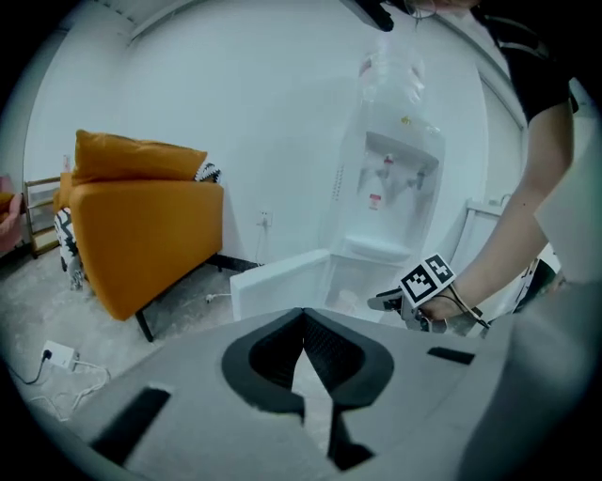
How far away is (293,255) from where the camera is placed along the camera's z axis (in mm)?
824

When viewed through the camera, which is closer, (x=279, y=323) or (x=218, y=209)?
(x=279, y=323)

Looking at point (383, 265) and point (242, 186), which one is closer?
point (383, 265)

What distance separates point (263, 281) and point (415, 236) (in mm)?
459

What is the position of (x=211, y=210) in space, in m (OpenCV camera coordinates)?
(-0.471, -0.154, 0.667)

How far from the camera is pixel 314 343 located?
0.282 feet

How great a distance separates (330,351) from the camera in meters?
0.07

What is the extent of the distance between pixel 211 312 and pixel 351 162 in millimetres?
805

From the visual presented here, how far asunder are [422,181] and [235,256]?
0.99m

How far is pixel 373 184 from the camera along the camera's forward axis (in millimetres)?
360

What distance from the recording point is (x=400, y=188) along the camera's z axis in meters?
0.35

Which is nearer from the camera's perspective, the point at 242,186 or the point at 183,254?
the point at 183,254

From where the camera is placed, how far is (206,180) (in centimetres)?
64.3

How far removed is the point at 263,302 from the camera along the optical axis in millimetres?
264

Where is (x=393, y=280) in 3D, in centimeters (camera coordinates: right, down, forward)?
(33.9, 14.8, 45.7)

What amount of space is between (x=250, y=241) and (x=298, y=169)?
490 millimetres

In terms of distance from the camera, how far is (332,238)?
1.378 feet
